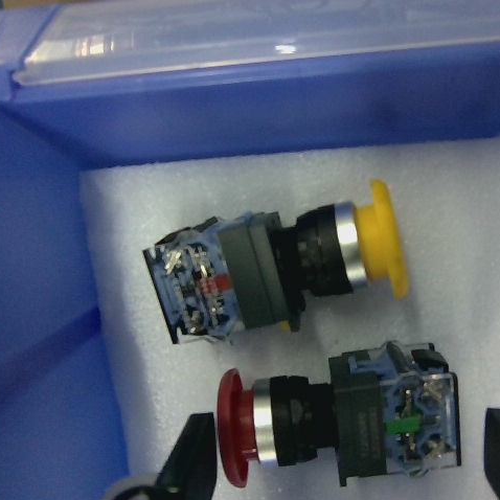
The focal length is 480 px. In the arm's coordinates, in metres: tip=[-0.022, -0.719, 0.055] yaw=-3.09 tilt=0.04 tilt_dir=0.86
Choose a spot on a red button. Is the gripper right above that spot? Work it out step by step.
Red button: pixel (338, 429)
Spot straight below the gripper: (346, 426)
Offset right in the image ≈ -0.003 m
Offset up in the image ≈ 0.001 m
Image right, in the arm's axes = (cos(yaw), sin(yaw)) = (cos(-3.09), sin(-3.09)) = (-0.999, -0.052)
Image up, in the arm's axes = (-sin(yaw), cos(yaw)) = (0.052, -0.999)
Move = offset right × image right + offset up × image up = -0.003 × (-0.999, -0.052) + 0.001 × (0.052, -0.999) = (0.003, -0.001) m
New position = tip + move = (-0.022, -0.719) + (0.003, -0.001) = (-0.019, -0.720) m
Length of the move = √(0.003² + (-0.001)²) = 0.003 m
Lined up (within 0.02 m)? 0.003 < 0.02, so yes
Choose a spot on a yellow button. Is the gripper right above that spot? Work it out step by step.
Yellow button: pixel (276, 272)
Spot straight below the gripper: (346, 426)
Offset right in the image ≈ -0.021 m
Offset up in the image ≈ 0.054 m
Image right, in the arm's axes = (cos(yaw), sin(yaw)) = (cos(-3.09), sin(-3.09)) = (-0.999, -0.052)
Image up, in the arm's axes = (-sin(yaw), cos(yaw)) = (0.052, -0.999)
Move = offset right × image right + offset up × image up = -0.021 × (-0.999, -0.052) + 0.054 × (0.052, -0.999) = (0.024, -0.053) m
New position = tip + move = (-0.022, -0.719) + (0.024, -0.053) = (0.002, -0.772) m
Length of the move = √(0.024² + (-0.053)²) = 0.058 m
Lined up (within 0.02 m)? 0.058 ≥ 0.02, so no
